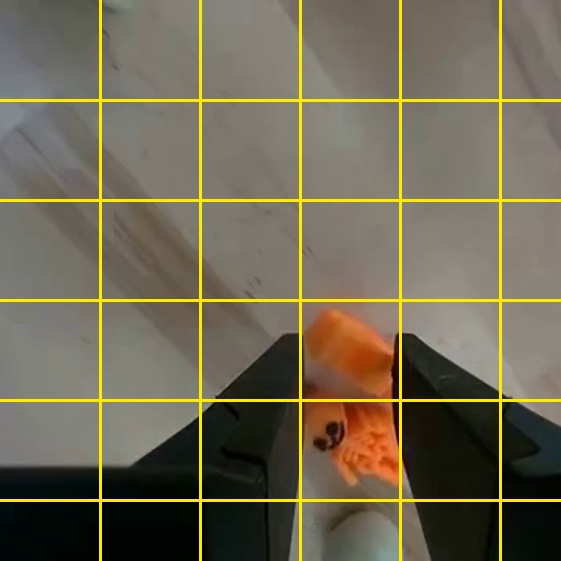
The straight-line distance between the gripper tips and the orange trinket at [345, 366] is 0.3 inches.
